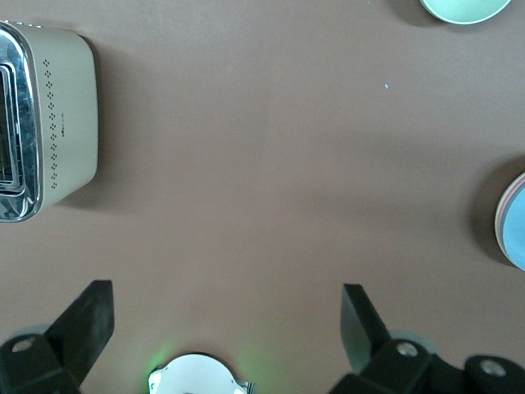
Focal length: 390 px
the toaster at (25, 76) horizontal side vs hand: left
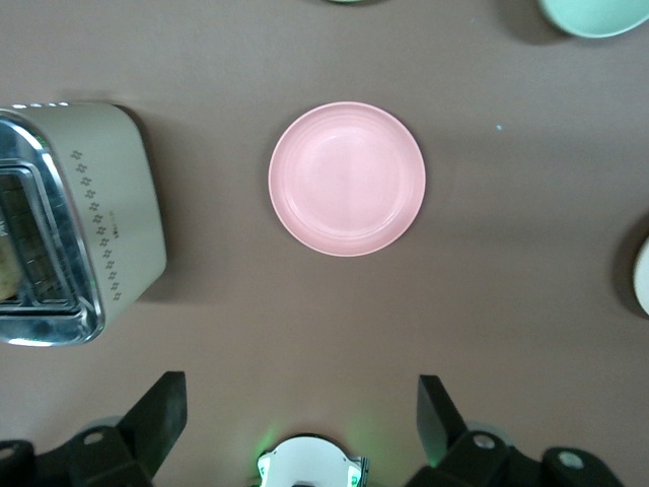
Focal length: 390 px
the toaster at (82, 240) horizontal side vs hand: left
